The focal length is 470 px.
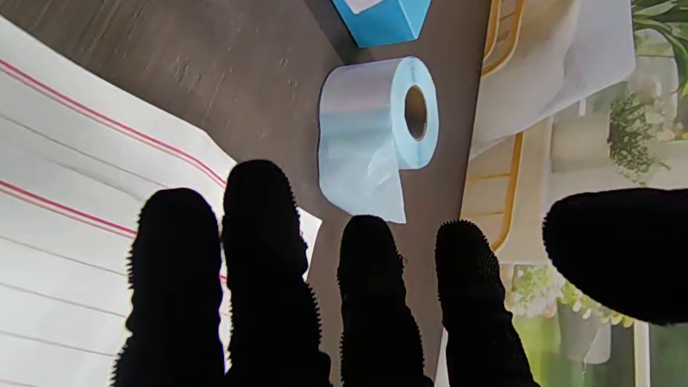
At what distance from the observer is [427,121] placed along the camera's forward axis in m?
0.389

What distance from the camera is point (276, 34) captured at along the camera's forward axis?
33.1 cm

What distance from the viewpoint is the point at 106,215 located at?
0.225 m

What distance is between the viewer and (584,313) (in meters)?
0.464

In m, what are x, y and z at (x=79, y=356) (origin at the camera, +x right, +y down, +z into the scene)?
(-0.115, 0.072, 0.217)

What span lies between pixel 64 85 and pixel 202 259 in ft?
0.542

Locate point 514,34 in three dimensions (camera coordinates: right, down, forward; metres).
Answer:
(0.248, -0.231, 0.663)

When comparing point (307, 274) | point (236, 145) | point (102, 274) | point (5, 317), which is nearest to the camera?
point (5, 317)

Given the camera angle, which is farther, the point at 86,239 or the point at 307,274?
the point at 307,274

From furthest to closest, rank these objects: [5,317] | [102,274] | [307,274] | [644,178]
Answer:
[644,178], [307,274], [102,274], [5,317]

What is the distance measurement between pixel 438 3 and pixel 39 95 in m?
0.486

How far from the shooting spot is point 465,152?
2.109ft

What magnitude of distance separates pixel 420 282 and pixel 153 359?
465 mm

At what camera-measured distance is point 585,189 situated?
1.642 feet

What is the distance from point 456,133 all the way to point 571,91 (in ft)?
0.484

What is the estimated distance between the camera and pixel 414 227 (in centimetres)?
51.7

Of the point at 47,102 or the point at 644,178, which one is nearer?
the point at 47,102

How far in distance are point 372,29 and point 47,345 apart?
315mm

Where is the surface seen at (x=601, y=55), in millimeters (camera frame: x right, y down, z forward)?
(311, -167, 544)

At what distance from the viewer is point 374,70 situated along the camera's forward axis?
0.351 metres

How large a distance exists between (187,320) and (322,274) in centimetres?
28.8

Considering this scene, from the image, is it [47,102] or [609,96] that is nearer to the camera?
[47,102]

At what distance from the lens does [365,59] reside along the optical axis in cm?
43.0
